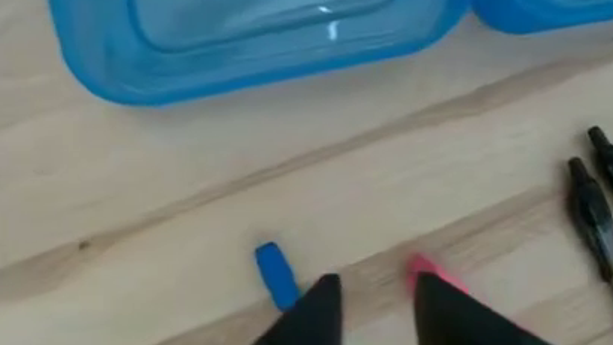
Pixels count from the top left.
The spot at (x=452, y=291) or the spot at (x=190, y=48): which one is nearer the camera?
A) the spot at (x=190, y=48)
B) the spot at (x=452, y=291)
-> B)
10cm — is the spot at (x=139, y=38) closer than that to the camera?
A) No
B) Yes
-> A)
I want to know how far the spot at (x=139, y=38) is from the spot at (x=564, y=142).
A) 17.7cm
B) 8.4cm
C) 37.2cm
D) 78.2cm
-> A)
